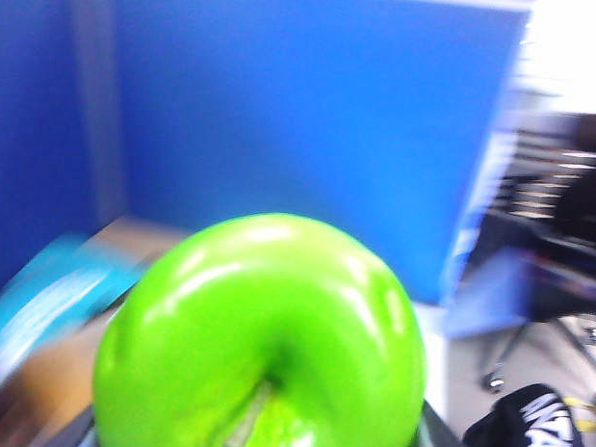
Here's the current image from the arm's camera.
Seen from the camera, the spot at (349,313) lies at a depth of eight centimetres.
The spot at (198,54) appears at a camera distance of forty-three centimetres.
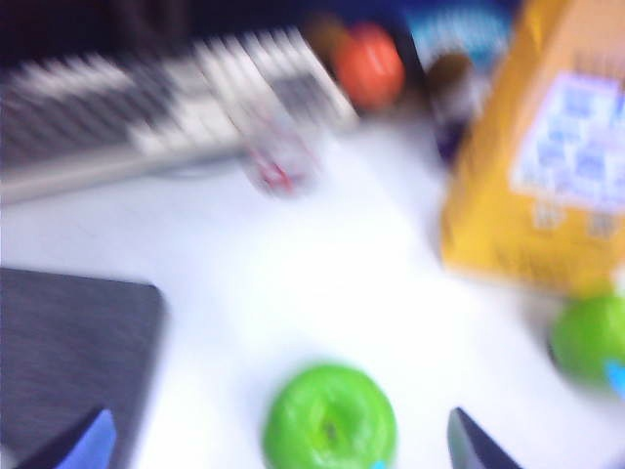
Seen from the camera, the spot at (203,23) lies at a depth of fifty-four centimetres.
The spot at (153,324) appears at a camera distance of thirty-one centimetres.
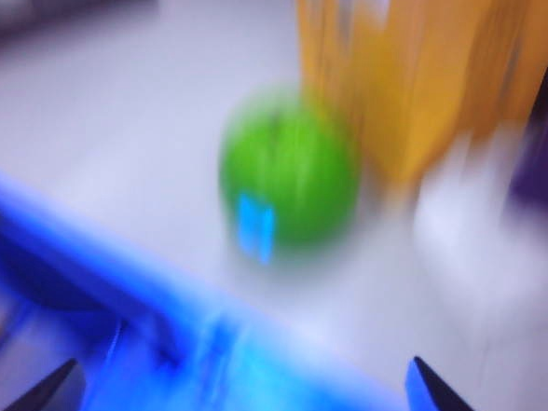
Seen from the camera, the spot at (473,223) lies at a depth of twenty-five centimetres.
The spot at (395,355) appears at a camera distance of twenty-one centimetres.
